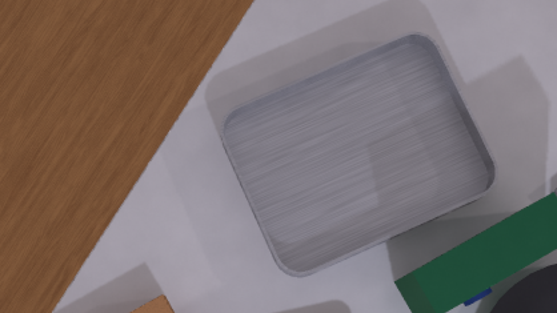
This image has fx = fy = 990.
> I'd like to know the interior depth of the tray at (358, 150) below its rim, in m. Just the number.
0.033
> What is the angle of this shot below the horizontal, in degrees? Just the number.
79
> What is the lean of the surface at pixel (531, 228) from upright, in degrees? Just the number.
90
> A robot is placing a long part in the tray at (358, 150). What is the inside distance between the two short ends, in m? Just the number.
0.259
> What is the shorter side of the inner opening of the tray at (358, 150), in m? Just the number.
0.196
